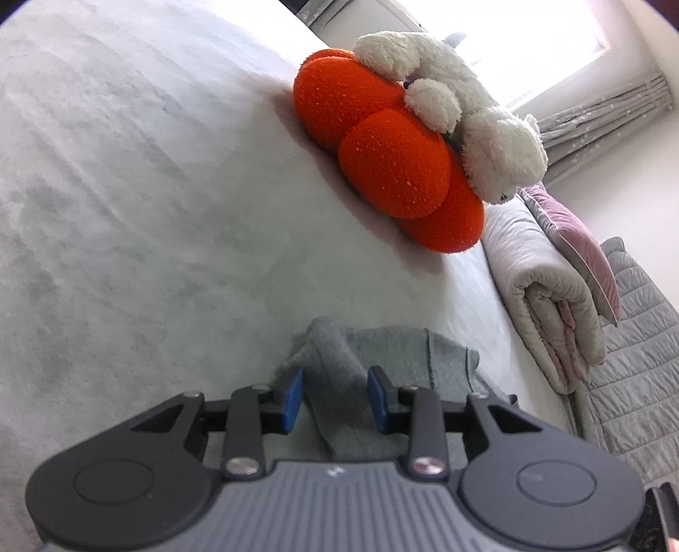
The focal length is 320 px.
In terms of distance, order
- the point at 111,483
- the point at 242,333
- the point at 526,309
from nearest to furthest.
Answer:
the point at 111,483, the point at 242,333, the point at 526,309

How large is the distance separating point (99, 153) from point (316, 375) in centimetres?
17.3

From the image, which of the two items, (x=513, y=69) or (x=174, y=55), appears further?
(x=513, y=69)

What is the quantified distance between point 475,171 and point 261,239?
26.7 centimetres

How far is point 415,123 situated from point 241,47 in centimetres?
28.4

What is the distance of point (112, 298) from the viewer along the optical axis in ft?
0.365

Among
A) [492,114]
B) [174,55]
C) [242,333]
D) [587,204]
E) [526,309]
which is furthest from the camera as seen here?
[587,204]

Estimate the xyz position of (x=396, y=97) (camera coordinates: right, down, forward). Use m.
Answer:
(0.068, -0.229, 0.295)

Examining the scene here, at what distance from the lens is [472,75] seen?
1.026 feet

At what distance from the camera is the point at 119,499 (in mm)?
43

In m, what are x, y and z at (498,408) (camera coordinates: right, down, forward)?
(0.049, 0.031, 0.083)

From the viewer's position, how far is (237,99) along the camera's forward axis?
0.255m

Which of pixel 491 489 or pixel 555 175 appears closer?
pixel 491 489

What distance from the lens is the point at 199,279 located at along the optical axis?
150 millimetres

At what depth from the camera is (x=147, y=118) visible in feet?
0.532

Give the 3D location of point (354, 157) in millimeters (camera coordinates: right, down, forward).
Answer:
(19, -145, 294)

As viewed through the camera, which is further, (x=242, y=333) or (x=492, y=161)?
(x=492, y=161)

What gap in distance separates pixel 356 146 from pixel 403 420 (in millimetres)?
269

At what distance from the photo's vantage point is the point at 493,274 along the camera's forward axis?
0.741 m

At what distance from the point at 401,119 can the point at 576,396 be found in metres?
1.060

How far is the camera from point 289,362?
16.0cm

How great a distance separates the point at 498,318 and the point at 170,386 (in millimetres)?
619

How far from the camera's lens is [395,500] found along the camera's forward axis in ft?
0.169
